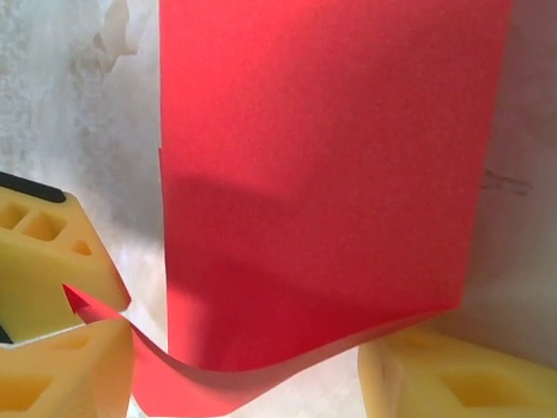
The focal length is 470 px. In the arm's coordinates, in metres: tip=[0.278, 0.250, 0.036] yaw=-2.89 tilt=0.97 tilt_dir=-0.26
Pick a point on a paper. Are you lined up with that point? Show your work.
Paper: pixel (333, 38)
Where the gripper would land if it went straight down: (282, 329)
Offset right in the picture: about 0.019 m
Offset up in the picture: about 0.056 m
Picture right, in the arm's axes = (cos(yaw), sin(yaw)) = (cos(-2.89), sin(-2.89)) = (-0.969, -0.249)
Picture up, in the arm's axes = (-sin(yaw), cos(yaw)) = (0.249, -0.969)
Move = offset right * picture right + offset up * picture up = 0.019 * (-0.969, -0.249) + 0.056 * (0.249, -0.969) = (-0.004, -0.059) m
Goal = tip + move = (0.278, 0.250) + (-0.004, -0.059) = (0.274, 0.191) m
Length of the move = sqrt((-0.004)^2 + (-0.059)^2) = 0.059 m
Lined up (within 0.02 m)? 0.059 >= 0.02, so no
